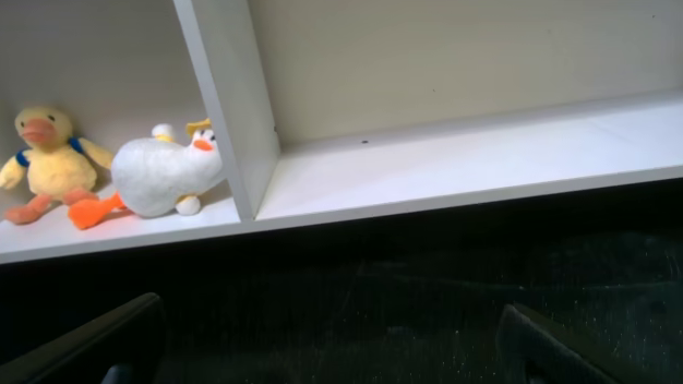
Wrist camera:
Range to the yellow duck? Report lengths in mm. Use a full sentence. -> From where the picture was taken, the yellow duck is about 391 mm away.
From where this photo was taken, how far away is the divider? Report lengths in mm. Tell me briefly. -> The camera depth at the divider is 306 mm.
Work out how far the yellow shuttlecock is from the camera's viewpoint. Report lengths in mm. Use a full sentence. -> I'd need a view that shows the yellow shuttlecock, and this one doesn't.
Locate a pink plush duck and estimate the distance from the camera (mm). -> I can't answer that: there isn't a pink plush duck in the photo.
